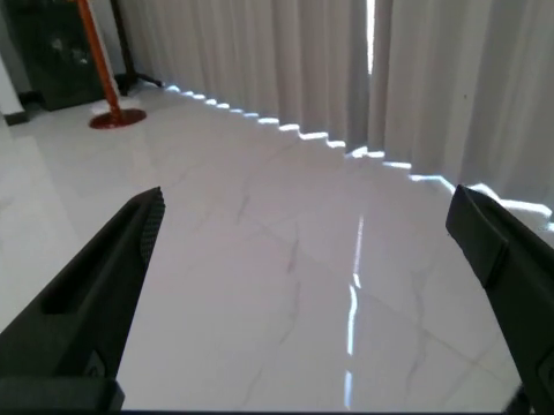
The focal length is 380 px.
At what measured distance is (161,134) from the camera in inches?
83.09

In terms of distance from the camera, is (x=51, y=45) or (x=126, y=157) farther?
(x=51, y=45)

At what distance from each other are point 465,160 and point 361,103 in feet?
1.73

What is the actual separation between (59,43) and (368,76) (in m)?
2.12

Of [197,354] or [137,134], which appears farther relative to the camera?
[137,134]

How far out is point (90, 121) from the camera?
237.0 centimetres

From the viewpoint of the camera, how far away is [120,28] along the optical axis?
2777mm

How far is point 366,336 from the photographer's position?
3.081 ft

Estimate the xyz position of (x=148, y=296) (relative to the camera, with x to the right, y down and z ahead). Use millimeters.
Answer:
(-363, 253, 1069)

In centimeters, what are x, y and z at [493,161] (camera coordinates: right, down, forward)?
(77.3, -16.3, 134.7)

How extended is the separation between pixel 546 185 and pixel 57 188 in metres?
1.90

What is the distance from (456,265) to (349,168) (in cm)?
65.4

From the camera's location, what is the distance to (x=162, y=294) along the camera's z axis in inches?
42.69

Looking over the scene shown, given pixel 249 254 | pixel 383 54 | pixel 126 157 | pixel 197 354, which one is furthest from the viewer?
pixel 126 157

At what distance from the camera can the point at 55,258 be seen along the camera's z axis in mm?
1234

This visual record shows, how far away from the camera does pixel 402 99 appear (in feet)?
4.97

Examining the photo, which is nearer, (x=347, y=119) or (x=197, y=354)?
(x=197, y=354)

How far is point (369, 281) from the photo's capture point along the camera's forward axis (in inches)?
42.93

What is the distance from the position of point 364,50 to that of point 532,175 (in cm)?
80.1

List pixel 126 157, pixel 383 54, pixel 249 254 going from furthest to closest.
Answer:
1. pixel 126 157
2. pixel 383 54
3. pixel 249 254

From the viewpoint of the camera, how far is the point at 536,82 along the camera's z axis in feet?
3.75

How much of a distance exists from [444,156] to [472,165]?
0.401 feet

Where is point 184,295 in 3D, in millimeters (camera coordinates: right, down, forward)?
(-263, 251, 1077)
